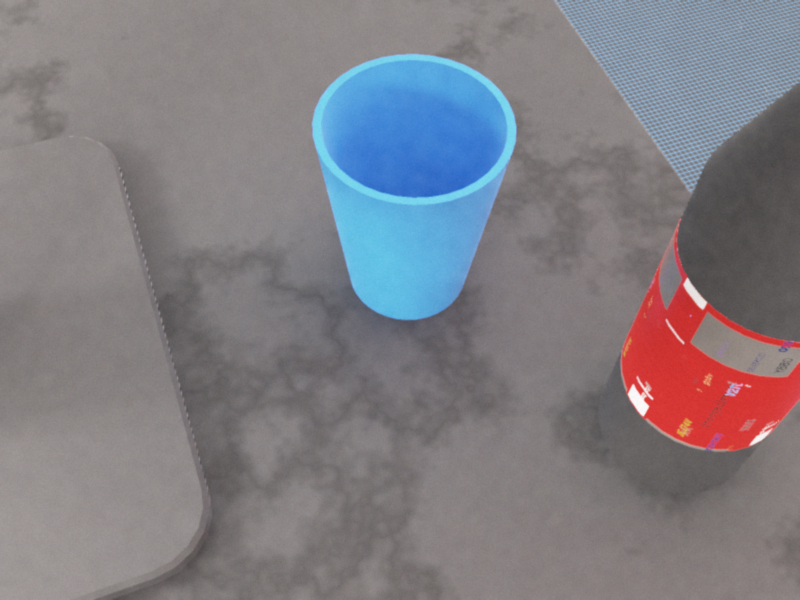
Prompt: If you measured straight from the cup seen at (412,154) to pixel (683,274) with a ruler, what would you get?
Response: 14.8 centimetres

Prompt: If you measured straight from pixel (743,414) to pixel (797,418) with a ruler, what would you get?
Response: 9.2 centimetres

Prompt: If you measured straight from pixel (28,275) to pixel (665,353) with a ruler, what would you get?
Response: 26.1 centimetres

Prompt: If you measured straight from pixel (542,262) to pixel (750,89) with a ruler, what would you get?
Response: 123.5 centimetres

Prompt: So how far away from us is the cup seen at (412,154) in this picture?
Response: 38.0 centimetres

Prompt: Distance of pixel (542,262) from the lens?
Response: 40.7 centimetres

